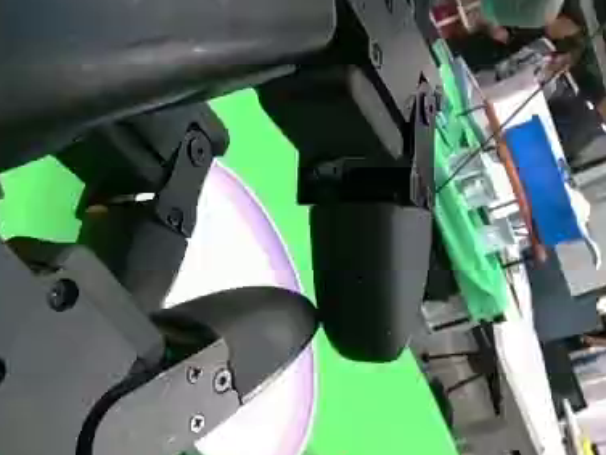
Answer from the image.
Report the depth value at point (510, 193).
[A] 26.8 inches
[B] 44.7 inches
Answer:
[B]
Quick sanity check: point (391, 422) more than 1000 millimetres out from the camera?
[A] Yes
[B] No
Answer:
[B]
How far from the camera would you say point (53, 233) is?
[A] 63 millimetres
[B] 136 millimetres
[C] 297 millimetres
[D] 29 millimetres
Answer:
[C]
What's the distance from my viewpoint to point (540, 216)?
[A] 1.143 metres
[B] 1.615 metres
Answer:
[A]
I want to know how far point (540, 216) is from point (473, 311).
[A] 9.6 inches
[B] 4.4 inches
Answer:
[A]
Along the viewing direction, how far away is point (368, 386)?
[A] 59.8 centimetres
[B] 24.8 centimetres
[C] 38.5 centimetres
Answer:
[A]
